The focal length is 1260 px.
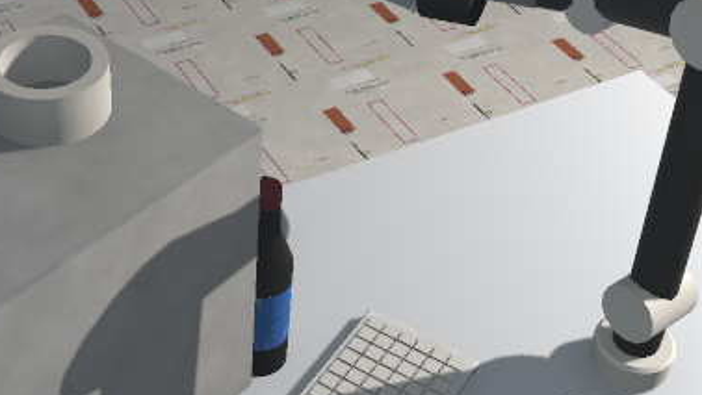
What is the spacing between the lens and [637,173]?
5.149 ft

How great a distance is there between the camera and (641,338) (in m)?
1.25

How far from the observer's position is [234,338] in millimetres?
1188

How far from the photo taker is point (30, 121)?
0.99 meters

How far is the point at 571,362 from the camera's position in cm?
132.6

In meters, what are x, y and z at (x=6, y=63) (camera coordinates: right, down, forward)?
(-0.287, -0.111, 1.034)

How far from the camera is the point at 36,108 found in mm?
984

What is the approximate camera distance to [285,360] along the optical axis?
4.227 ft

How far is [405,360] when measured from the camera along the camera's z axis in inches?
50.72

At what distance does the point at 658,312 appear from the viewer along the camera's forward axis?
1232 mm
